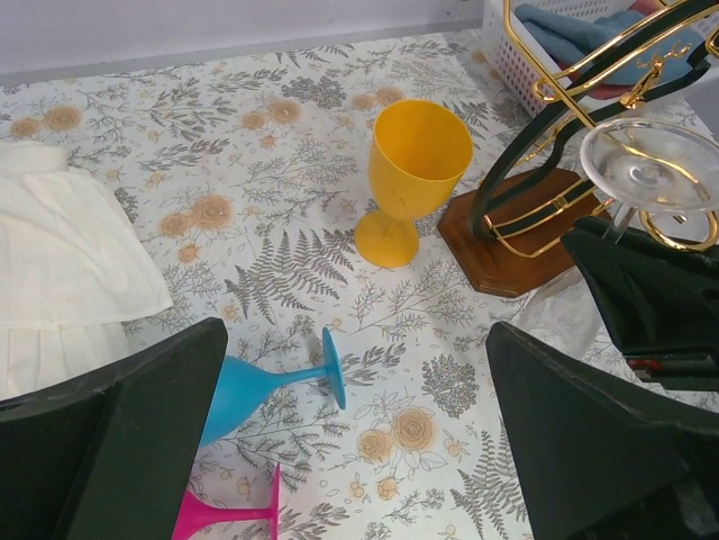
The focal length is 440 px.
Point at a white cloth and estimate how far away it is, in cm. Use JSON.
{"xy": [79, 275], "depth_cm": 40.4}
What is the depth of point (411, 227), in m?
0.506
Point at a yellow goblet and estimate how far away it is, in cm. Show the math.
Location: (420, 154)
Endpoints: (369, 177), (451, 192)
Apparent size = √((451 − 369)² + (192 − 177)²) = 83 px
Physical size ≈ 7.0 cm
Depth = focal length × physical size / apparent size = 440 × 7.0 / 83 = 37.1 cm
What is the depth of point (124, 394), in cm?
8.8
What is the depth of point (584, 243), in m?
0.255
